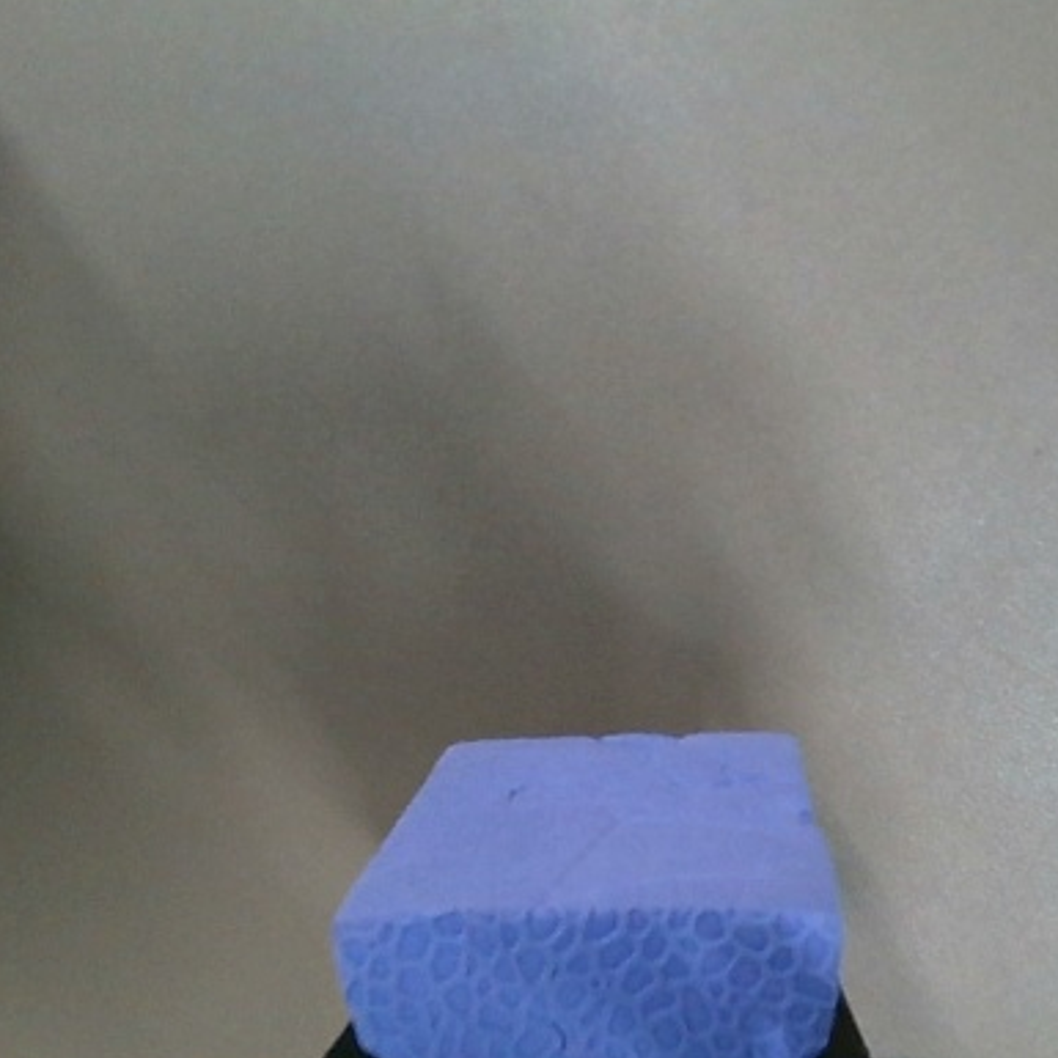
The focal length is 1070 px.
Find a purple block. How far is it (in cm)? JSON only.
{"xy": [586, 938], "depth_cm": 12.1}
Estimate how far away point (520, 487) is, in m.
0.219
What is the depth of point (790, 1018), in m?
0.122
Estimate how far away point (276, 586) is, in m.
0.226
